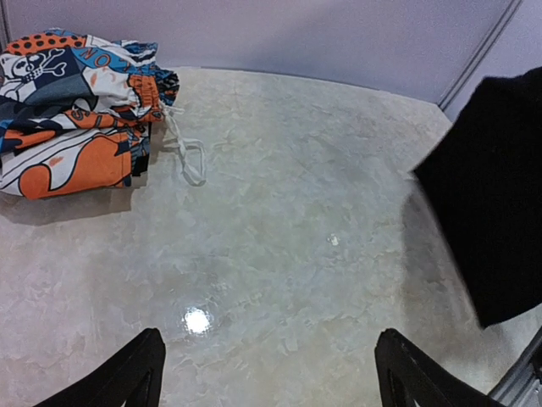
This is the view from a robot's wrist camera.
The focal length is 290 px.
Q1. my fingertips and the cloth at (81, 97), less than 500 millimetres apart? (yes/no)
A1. yes

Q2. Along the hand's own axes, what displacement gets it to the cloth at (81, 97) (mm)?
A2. left 207 millimetres, up 80 millimetres and forward 219 millimetres

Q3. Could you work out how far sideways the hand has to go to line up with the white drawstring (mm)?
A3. left 98 millimetres

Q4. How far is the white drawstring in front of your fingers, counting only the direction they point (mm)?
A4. around 286 millimetres

